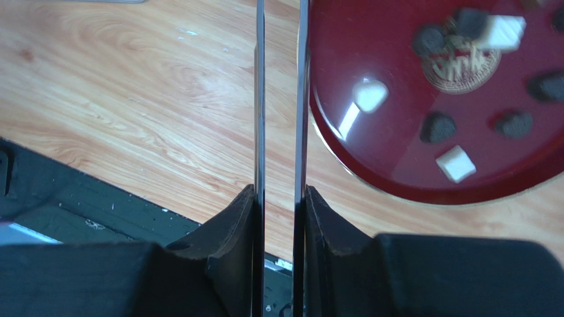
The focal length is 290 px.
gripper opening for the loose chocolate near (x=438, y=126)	0.03 m.
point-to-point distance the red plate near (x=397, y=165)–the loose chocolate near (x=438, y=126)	0.06 m.
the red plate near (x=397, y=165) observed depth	0.31 m.
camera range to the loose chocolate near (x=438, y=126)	0.29 m.
